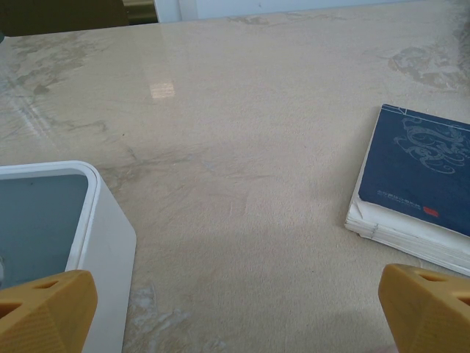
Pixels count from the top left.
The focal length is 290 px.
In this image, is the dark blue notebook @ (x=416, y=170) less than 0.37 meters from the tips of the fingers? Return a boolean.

true

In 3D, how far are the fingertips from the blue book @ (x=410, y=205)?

12 centimeters

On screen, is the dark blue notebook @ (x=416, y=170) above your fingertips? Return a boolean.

true

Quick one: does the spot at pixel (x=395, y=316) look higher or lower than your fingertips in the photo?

lower

